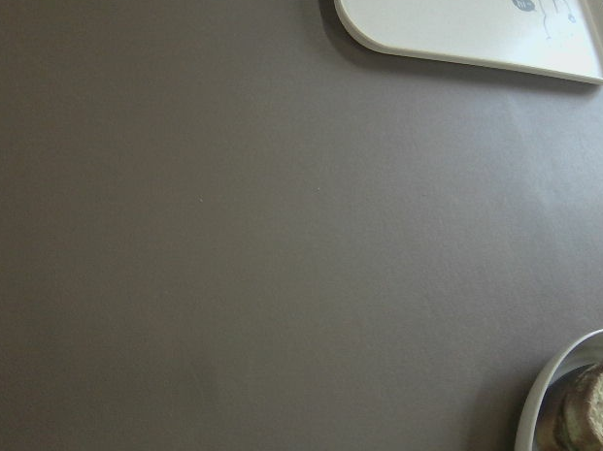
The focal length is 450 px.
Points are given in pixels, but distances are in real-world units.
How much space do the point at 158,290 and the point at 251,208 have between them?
0.066 meters

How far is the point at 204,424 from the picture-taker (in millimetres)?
211

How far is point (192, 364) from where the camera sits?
216 millimetres

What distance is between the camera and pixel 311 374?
237mm

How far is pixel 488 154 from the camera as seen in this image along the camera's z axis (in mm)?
334

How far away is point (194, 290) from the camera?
226 millimetres

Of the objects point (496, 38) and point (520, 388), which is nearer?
point (520, 388)

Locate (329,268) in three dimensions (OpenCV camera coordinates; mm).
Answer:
(16, 24, 258)

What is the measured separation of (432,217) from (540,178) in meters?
0.115

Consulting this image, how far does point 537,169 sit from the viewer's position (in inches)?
13.83

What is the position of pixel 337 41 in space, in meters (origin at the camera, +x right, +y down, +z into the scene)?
(0.024, -0.126, 0.308)

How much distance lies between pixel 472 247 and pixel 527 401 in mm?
99

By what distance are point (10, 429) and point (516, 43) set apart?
1.425ft

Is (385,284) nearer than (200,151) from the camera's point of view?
No

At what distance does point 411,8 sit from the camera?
0.345m

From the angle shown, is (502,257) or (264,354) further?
(502,257)

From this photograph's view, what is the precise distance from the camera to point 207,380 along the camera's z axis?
8.52 inches

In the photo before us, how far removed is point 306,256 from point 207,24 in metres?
0.151

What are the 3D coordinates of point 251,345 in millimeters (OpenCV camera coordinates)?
(-25, 61, 229)

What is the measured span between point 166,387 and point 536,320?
24.4 centimetres

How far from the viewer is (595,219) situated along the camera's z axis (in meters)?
0.362

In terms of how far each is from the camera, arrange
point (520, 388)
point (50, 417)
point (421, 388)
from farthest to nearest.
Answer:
point (520, 388), point (421, 388), point (50, 417)

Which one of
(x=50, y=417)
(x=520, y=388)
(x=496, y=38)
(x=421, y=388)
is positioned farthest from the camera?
(x=496, y=38)
